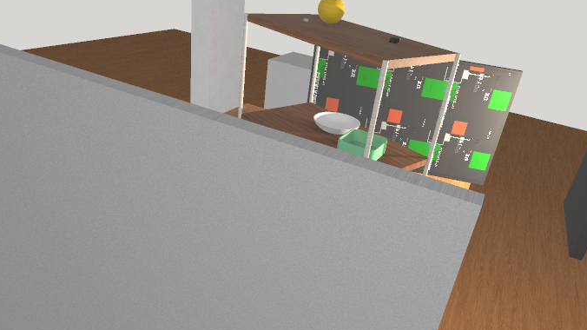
i need the depth for the ball at (331, 9)
Tell me briefly. It's 0.96 metres away.
Please report the distance between the lens and the spot at pixel (484, 177). Tell me briefly. 1.24 metres from the camera.
closest to cam between the bowl at (336, 122) and the spot at pixel (566, 299)? Tell me briefly. The bowl at (336, 122) sits closer.
